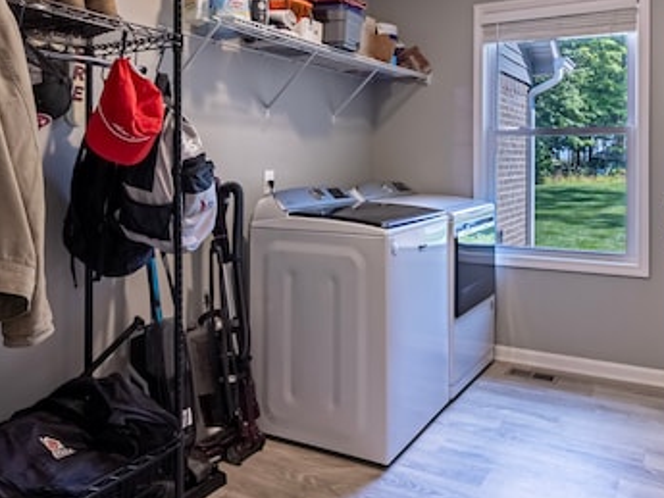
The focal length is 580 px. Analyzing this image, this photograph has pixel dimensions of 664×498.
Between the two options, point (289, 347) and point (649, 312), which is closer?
point (289, 347)

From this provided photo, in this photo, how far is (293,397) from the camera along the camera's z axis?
2567 mm

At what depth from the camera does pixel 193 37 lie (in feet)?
7.91

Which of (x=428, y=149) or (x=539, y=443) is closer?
(x=539, y=443)

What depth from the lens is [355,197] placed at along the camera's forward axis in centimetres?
308

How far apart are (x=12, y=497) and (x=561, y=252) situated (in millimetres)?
2798

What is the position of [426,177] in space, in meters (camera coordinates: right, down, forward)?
(0.61, -0.46, 3.59)

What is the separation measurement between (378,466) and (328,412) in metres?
0.29

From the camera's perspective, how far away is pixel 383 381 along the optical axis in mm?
2327

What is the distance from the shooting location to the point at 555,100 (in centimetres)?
325

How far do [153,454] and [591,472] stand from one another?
1635mm

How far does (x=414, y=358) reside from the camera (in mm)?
2502

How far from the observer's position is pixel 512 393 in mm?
3039

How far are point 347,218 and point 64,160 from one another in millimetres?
1044

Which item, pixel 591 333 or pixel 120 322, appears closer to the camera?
pixel 120 322

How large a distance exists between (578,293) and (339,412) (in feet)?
5.35

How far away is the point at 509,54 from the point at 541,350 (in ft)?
5.86

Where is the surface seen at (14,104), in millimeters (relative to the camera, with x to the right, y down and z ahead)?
(-587, -273, 1105)

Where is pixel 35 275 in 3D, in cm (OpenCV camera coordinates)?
(-53, 4, 111)

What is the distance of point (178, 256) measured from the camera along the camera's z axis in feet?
5.79

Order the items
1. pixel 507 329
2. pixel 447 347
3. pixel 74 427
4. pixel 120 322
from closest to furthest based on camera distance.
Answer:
pixel 74 427, pixel 120 322, pixel 447 347, pixel 507 329

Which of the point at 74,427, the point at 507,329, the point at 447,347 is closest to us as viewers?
the point at 74,427

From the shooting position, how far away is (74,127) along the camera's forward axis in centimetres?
207
